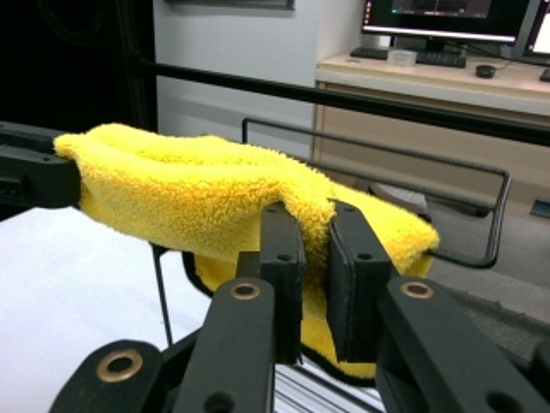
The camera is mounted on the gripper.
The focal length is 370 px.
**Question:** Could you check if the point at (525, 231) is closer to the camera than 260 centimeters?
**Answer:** yes

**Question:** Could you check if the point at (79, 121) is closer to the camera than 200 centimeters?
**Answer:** yes

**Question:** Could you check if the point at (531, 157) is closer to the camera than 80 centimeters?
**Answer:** no

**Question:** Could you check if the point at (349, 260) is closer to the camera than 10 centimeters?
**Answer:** yes

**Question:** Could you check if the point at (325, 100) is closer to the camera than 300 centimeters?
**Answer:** yes

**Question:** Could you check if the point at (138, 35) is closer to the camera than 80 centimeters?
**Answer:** no

